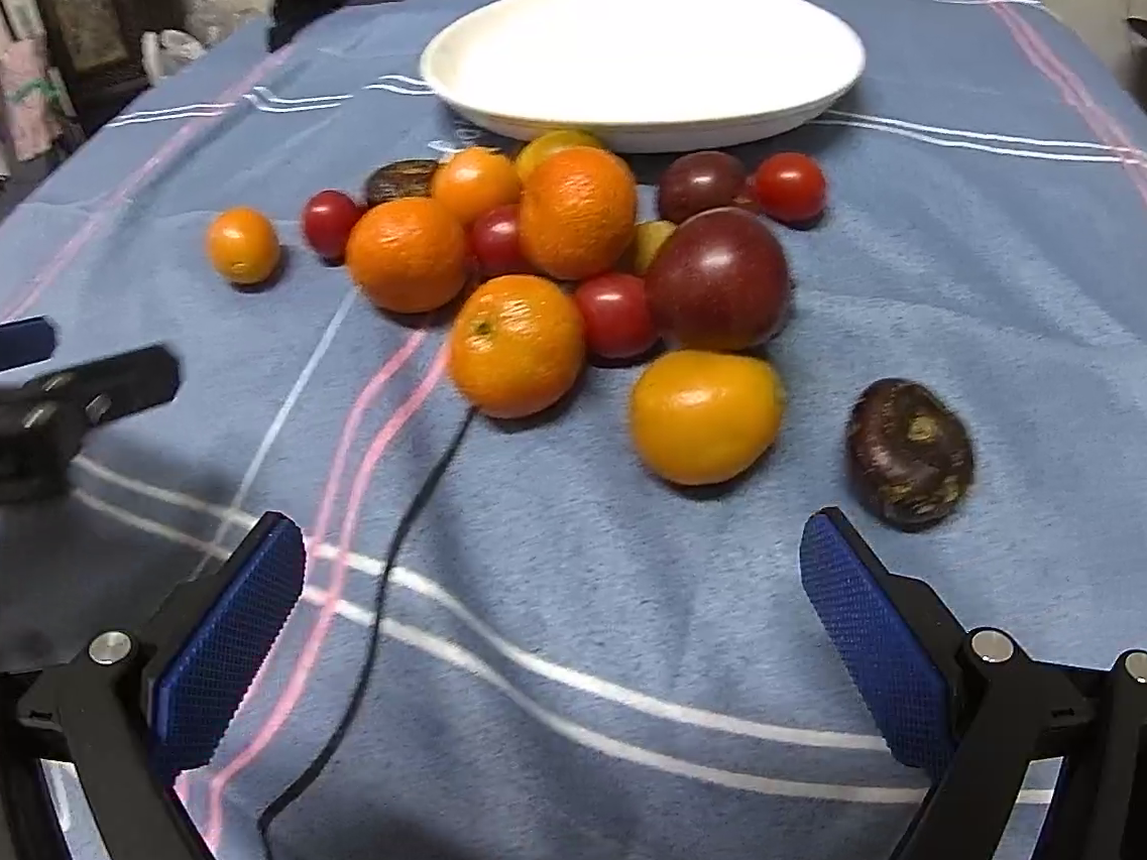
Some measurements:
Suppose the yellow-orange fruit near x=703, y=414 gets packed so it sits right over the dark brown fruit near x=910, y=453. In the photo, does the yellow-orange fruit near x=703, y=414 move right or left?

Right.

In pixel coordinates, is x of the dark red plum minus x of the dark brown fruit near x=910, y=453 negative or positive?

Negative.

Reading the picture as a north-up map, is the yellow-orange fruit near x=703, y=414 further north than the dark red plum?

No.

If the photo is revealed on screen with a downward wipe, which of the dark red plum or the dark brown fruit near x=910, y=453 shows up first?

The dark red plum.

